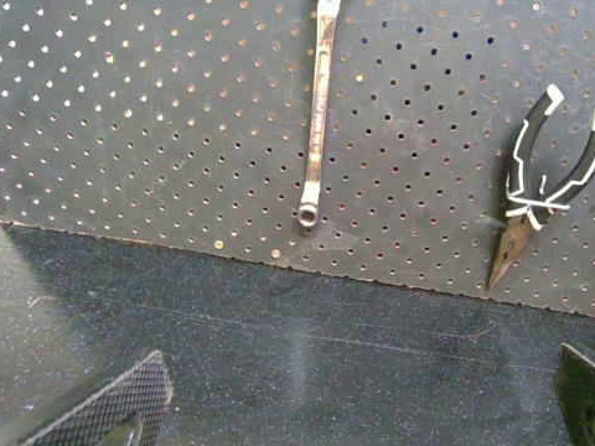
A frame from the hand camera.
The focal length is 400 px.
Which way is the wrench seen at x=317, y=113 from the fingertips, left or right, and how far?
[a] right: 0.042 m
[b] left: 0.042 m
b
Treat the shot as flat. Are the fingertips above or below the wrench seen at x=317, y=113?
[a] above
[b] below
b
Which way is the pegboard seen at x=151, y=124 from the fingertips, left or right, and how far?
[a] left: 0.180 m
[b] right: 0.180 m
a
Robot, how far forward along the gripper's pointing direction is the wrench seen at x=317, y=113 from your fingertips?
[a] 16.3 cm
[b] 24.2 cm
b
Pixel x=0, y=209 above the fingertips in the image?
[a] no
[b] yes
b
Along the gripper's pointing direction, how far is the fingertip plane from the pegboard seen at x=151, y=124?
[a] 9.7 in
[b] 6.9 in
a
